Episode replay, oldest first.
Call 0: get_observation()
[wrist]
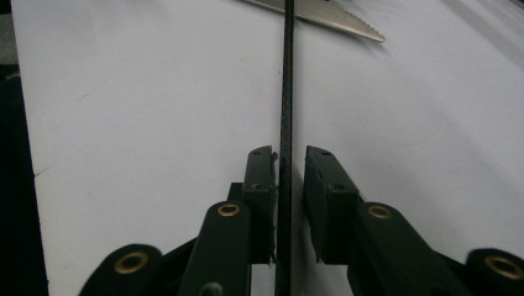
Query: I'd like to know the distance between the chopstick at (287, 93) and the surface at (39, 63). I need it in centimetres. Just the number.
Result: 15.2
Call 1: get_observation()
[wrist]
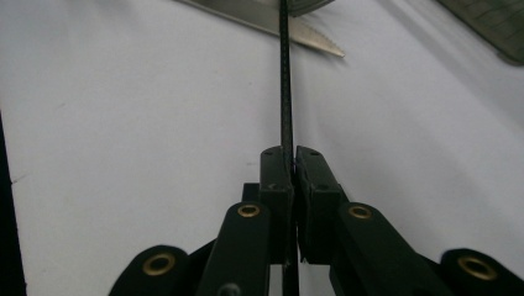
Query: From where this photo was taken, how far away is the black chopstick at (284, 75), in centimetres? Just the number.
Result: 12.7
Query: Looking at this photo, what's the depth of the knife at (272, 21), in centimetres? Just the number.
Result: 16.3
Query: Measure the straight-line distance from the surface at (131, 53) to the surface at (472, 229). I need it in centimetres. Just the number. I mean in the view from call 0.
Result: 18.9
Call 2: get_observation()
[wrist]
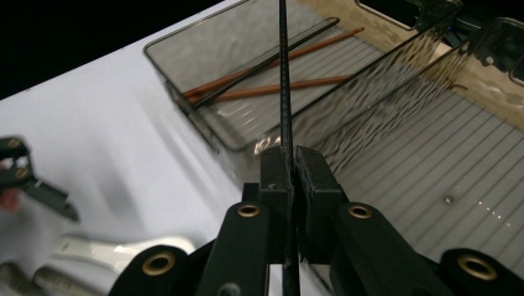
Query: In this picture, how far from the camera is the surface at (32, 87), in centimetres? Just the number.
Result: 34.6
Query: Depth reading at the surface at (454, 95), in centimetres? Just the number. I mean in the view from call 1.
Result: 14.2
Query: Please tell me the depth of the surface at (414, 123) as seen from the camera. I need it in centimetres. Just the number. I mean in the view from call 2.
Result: 26.4
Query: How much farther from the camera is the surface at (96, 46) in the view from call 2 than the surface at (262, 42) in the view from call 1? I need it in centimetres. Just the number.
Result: 22.1
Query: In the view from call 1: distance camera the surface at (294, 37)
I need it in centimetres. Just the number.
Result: 15.7
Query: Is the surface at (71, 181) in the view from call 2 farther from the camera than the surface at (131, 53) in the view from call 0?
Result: Yes
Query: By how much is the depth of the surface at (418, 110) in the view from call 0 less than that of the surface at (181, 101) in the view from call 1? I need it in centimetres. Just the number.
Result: 2.5
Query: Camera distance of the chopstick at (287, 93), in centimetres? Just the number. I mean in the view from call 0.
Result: 13.2
